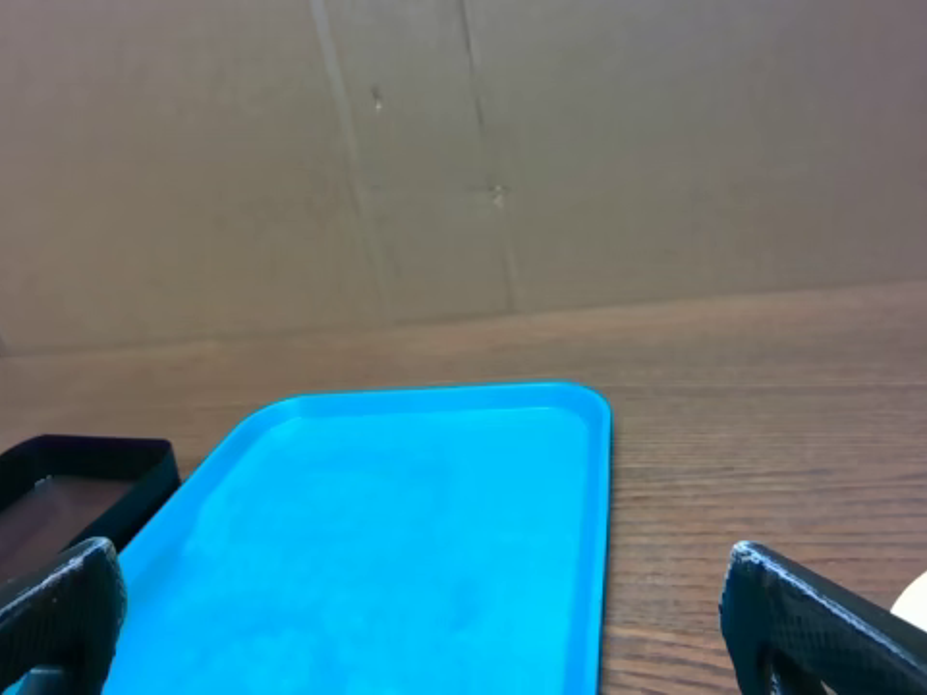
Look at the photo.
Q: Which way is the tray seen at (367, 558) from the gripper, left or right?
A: left
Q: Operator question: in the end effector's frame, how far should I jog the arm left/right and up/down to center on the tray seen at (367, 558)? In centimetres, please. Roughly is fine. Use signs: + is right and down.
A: (-3, 19)
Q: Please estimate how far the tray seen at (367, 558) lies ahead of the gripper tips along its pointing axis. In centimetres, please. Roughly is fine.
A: 21
